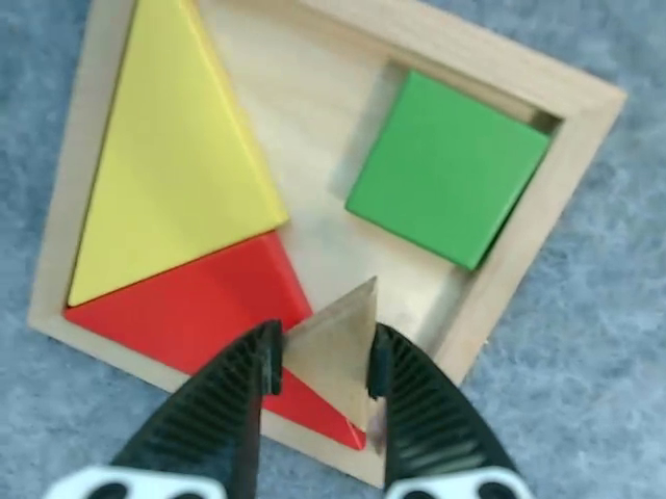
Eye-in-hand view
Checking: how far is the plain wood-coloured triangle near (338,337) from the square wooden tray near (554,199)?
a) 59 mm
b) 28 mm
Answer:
a
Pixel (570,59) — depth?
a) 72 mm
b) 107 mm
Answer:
b
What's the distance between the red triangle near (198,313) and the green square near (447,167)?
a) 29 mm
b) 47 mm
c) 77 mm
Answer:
c
